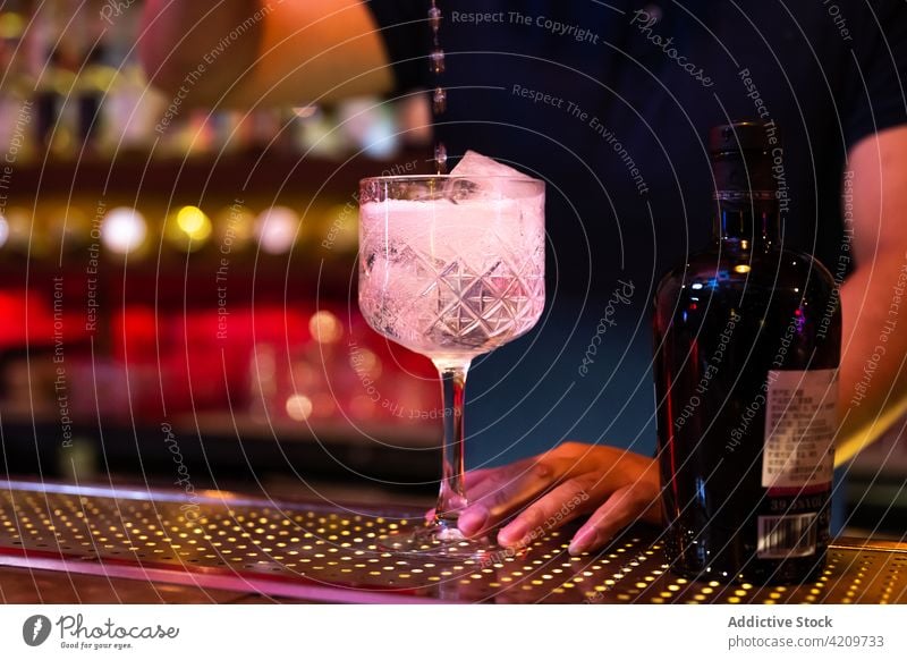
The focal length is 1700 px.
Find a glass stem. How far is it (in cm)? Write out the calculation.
Location: (451, 445)
Edges: (450, 526), (454, 364)
Size in pixels = √((454 − 450)² + (526 − 364)²) = 162 px
True size ≈ 9.1 cm
Depth = focal length × true size ÷ size in pixels = 1700 × 9.1 ÷ 162 = 95.5 cm
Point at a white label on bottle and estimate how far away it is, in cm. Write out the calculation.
Location: (799, 428)
Edges: (793, 487), (806, 371)
Size in pixels = √((806 − 793)² + (487 − 371)²) = 117 px
True size ≈ 5.7 cm
Depth = focal length × true size ÷ size in pixels = 1700 × 5.7 ÷ 117 = 82.8 cm
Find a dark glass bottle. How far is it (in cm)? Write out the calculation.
Location: (748, 385)
Edges: (745, 578), (748, 123)
Size in pixels = √((748 − 745)² + (578 − 123)²) = 455 px
True size ≈ 22.5 cm
Depth = focal length × true size ÷ size in pixels = 1700 × 22.5 ÷ 455 = 84.1 cm
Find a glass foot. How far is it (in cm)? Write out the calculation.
Location: (439, 544)
Edges: (378, 540), (503, 550)
Size in pixels = √((503 − 378)² + (550 − 540)²) = 125 px
True size ≈ 7.0 cm
Depth = focal length × true size ÷ size in pixels = 1700 × 7.0 ÷ 125 = 95.2 cm
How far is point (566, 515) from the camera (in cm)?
94.6
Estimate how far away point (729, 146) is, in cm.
82.7
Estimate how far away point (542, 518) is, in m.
0.93
